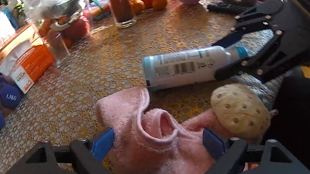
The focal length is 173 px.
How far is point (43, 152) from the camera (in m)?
0.075
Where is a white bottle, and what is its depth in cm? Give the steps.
Position in the image: (183, 69)
Endpoints: (192, 49), (198, 82)
Apparent span = sqrt((198 - 192)**2 + (82 - 49)**2) = 34 px
Physical span ~ 4.8 cm
Depth = focal length * physical span / apparent span = 173 * 4.8 / 34 = 24.4 cm
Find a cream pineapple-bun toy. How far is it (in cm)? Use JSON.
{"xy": [240, 110], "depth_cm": 16.3}
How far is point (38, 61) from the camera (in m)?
0.380
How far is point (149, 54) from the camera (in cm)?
34.8
